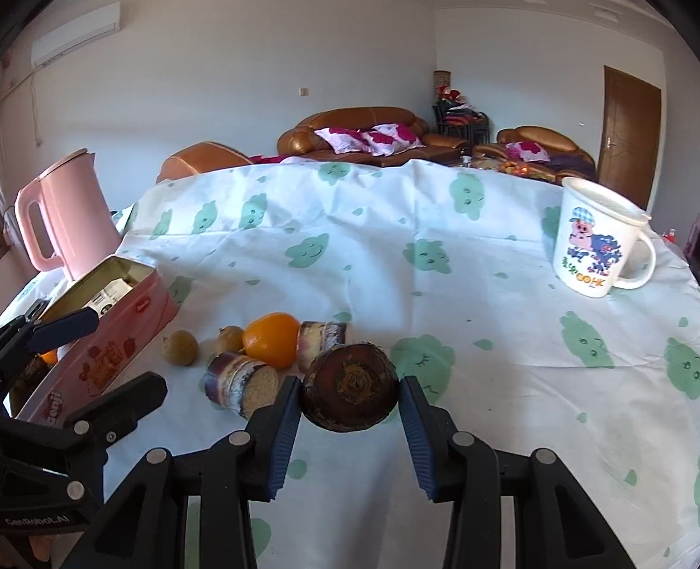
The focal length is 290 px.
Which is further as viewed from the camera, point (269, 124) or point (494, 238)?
point (269, 124)

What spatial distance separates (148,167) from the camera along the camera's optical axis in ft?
5.826

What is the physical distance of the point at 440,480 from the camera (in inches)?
2.26

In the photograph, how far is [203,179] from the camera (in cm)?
43.0

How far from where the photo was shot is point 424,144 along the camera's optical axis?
3.008 metres

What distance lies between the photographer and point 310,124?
245.3 centimetres

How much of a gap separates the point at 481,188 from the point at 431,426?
316mm

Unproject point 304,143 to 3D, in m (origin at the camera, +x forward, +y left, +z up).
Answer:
(2.322, 0.402, 1.264)

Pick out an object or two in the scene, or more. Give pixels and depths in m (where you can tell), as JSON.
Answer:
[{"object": "cloud-print tablecloth", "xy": [485, 362], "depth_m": 0.164}, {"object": "orange", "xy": [271, 338], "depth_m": 0.162}, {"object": "tin", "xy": [102, 338], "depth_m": 0.161}, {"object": "dark brown round fruit", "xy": [350, 392], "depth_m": 0.105}, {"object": "white cartoon mug", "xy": [593, 240]}, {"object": "pink kettle", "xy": [65, 212]}]

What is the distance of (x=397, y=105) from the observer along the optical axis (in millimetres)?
3267

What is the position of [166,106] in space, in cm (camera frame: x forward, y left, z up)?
(164.7, 146.9, 149.4)

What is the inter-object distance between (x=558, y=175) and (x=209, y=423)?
3324mm

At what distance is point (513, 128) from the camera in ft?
10.227

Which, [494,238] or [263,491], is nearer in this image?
[263,491]

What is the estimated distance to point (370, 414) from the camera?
0.338ft

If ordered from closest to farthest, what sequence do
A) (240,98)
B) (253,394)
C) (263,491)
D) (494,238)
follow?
(263,491) → (253,394) → (494,238) → (240,98)

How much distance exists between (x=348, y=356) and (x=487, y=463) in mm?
69

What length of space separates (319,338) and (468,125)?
4.051 metres
